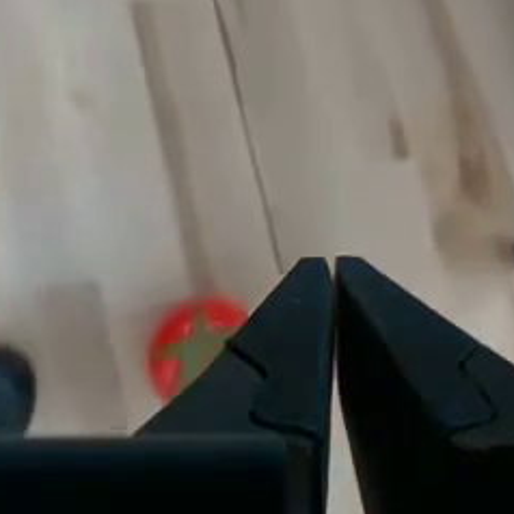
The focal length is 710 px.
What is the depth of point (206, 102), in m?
0.364
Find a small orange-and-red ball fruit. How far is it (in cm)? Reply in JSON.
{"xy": [204, 320], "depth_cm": 30.5}
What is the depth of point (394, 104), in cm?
38.9
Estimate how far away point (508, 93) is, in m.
0.406
